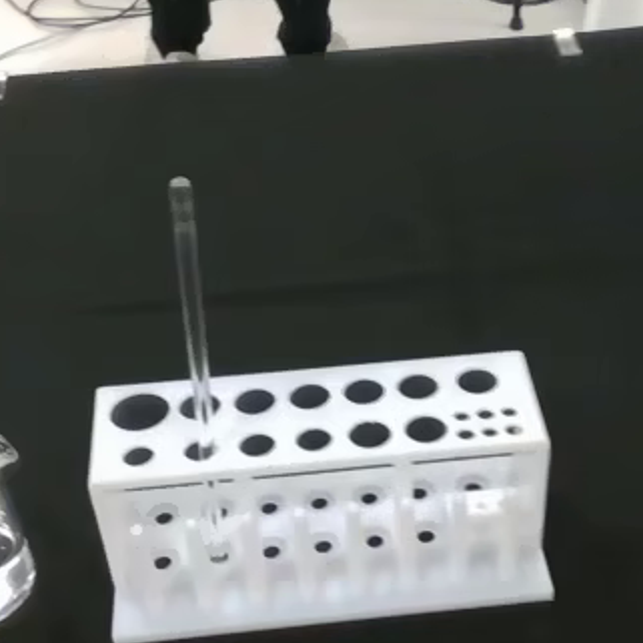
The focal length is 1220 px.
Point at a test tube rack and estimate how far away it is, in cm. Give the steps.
Location: (321, 491)
Endpoints: (97, 518), (547, 470)
Apparent size = sqrt((547 - 97)**2 + (518 - 470)**2) = 453 px
Physical size ~ 22.7 cm
Distance = focal length * physical size / apparent size = 1220 * 22.7 / 453 = 61.1 cm
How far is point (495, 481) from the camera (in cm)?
62.7
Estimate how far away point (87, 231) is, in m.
0.896
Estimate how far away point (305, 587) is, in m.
0.641
